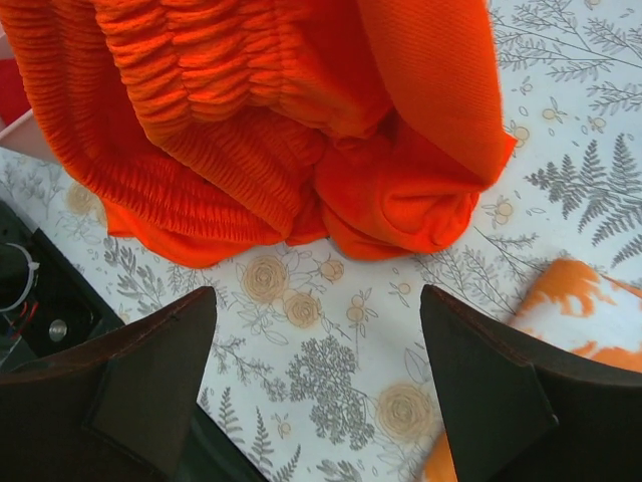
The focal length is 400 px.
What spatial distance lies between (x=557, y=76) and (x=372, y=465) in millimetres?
318

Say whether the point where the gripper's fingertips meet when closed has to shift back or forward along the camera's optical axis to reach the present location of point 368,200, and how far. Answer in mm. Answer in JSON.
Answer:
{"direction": "forward", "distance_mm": 85}

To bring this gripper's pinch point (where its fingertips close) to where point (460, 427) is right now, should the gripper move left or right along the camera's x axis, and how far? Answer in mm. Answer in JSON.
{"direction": "right", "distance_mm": 39}

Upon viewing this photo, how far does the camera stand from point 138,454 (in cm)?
8.6

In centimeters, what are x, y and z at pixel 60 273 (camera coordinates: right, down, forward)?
(-25.1, 2.7, 37.6)

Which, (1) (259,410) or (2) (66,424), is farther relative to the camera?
(1) (259,410)

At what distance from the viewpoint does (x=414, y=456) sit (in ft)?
0.90

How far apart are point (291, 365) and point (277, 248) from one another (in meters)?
0.09

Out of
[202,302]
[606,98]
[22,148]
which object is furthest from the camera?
[22,148]

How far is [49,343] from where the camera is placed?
0.36 m

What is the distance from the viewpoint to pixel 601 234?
269 millimetres

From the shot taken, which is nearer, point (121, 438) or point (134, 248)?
point (121, 438)

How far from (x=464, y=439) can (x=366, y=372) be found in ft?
0.63

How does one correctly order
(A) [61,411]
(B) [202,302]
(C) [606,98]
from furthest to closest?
1. (C) [606,98]
2. (B) [202,302]
3. (A) [61,411]

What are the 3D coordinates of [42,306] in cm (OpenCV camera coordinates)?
(-26.7, 5.9, 37.3)

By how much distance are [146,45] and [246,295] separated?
0.796 feet

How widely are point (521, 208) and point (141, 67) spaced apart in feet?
0.87

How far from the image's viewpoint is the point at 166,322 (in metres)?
0.10

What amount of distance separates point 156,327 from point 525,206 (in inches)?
10.61

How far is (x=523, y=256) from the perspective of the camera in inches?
10.98

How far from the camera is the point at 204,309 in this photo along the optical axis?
0.13m

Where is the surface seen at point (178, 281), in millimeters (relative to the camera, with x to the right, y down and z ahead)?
(-125, 32, 344)

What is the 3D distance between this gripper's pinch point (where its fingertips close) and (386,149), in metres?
0.12

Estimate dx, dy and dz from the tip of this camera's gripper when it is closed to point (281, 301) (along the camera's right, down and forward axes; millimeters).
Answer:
(-31, 26, 169)

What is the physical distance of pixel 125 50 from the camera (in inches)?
4.05

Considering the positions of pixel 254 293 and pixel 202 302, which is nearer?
pixel 202 302

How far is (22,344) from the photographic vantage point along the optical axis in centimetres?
37.3
